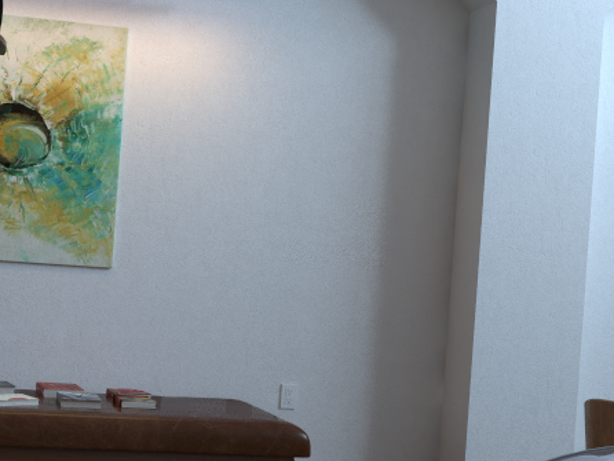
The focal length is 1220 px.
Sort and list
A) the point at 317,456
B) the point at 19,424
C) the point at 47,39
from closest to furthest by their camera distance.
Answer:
1. the point at 19,424
2. the point at 47,39
3. the point at 317,456

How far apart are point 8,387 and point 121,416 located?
0.66 metres

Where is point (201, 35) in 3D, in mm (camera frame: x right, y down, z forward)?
(-533, -987, 6172)

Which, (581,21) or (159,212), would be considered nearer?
(159,212)

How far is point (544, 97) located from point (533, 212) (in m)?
0.59

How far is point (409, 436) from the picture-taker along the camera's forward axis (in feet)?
21.4

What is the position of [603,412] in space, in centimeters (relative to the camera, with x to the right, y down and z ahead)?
(78, 49, 337)

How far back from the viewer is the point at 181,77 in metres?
6.13

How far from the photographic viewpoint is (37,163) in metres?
5.89

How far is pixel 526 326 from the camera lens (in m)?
6.41

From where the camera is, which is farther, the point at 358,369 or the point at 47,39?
the point at 358,369

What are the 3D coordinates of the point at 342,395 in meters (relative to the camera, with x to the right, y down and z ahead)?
(0.18, 0.86, 6.40)

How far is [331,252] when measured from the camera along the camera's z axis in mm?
6389

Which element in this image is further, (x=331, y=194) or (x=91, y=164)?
(x=331, y=194)

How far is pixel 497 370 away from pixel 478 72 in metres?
1.54

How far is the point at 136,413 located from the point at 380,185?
197cm

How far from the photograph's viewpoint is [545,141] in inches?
254

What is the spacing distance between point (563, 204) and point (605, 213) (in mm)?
518

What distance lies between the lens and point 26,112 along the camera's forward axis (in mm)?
5870

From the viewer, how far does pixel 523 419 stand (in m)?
6.40

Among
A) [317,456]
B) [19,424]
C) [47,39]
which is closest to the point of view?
[19,424]

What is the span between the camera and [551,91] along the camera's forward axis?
6.46 m

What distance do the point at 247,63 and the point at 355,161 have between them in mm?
764
